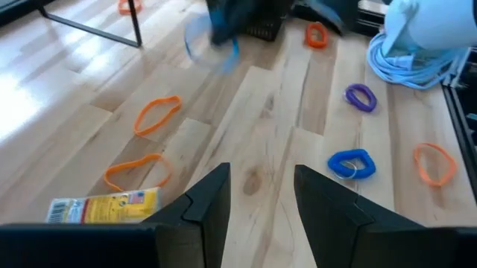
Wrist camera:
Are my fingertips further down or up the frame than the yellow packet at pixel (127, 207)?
The fingertips are further up in the frame.

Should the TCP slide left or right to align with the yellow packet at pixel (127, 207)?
I'm going with left.

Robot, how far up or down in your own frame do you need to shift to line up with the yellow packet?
A correction of 0.078 m down.

